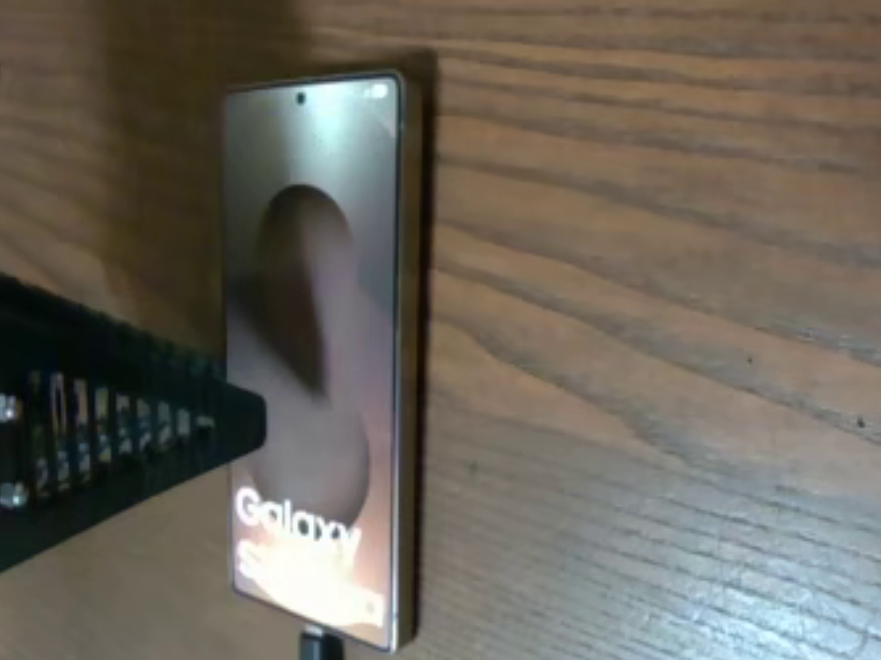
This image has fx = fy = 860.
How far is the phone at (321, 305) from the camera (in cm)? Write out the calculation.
Real span ≈ 16.0 cm
Edge pixels: (321, 77), (321, 627)
Span in pixels = 627 - 77 = 550 px
Depth = focal length × real span / span in pixels = 860 × 16.0 / 550 = 25.0 cm
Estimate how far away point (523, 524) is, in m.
0.23
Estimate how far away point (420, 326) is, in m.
0.24
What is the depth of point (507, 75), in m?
0.21
